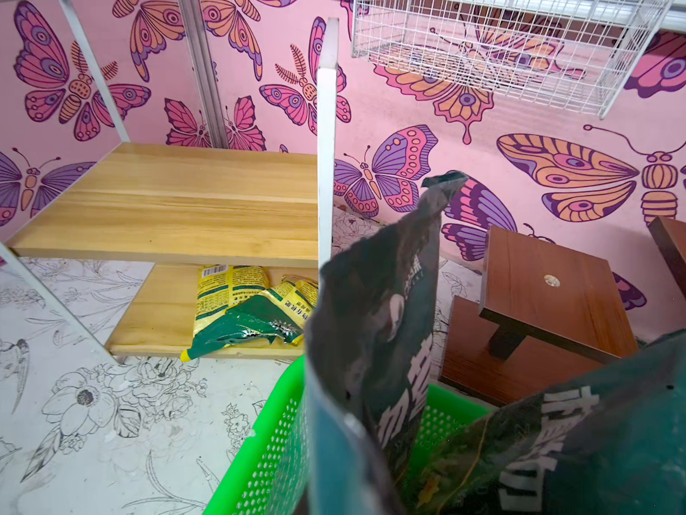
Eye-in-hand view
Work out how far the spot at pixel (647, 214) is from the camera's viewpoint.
Approximately 40.7 centimetres
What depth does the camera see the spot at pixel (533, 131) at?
Approximately 43.0 centimetres
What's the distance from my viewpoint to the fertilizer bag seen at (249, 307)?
Approximately 37.5 centimetres
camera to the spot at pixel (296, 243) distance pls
Approximately 29.2 centimetres
